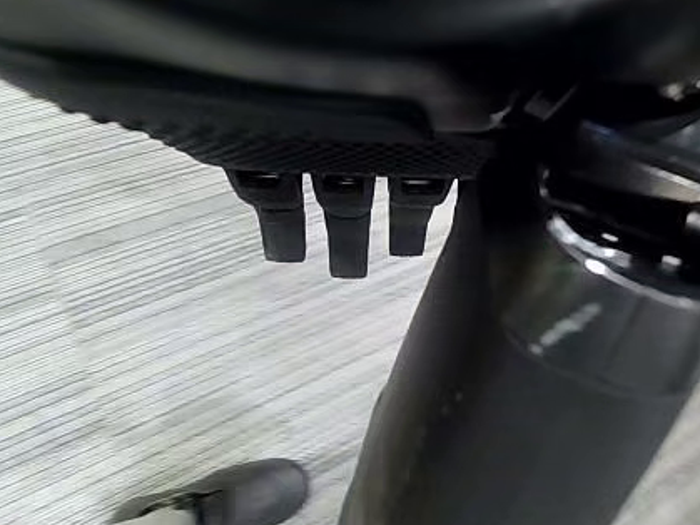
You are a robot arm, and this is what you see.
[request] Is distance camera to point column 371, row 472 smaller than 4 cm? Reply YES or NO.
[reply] NO
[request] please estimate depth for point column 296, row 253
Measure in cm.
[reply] 17.7 cm
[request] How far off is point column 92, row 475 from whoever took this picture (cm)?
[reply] 54.4 cm
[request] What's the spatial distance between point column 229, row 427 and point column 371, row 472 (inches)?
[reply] 20.1 in
